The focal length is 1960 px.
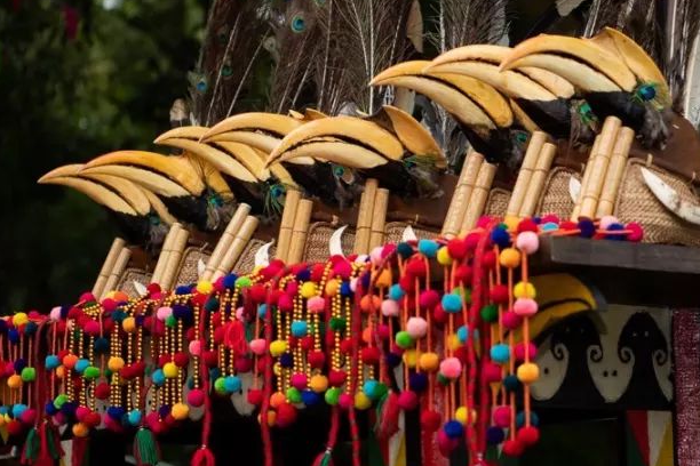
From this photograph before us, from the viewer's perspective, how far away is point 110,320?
6.30 meters

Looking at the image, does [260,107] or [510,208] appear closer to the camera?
[510,208]

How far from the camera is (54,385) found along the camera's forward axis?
6.53m

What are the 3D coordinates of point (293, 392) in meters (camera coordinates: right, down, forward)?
(-0.16, 0.44, 5.46)

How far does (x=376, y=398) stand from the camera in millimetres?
5223

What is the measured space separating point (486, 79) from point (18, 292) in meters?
11.3

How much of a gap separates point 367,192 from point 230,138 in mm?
809

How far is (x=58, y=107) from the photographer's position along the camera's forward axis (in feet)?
50.8

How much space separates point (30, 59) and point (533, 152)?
9.56 m

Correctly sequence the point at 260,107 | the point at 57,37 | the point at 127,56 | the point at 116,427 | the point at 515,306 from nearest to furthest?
the point at 515,306, the point at 116,427, the point at 260,107, the point at 57,37, the point at 127,56

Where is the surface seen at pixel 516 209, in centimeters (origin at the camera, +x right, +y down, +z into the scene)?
(45, -6, 534)

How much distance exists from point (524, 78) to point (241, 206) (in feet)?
4.92

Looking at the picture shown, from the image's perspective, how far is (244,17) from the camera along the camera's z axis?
7357mm

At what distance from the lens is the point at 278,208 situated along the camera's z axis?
21.1 feet

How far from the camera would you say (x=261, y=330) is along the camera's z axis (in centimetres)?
562

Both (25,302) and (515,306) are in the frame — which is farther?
(25,302)

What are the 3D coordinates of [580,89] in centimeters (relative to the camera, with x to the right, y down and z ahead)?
(62, -39, 527)

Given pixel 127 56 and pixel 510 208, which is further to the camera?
pixel 127 56

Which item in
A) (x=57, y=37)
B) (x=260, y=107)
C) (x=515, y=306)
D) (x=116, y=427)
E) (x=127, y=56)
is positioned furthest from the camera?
(x=127, y=56)

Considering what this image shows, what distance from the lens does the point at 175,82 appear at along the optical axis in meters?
13.5

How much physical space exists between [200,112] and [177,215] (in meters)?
0.59

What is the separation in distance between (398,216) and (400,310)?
0.86 metres

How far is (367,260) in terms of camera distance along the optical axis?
533 cm
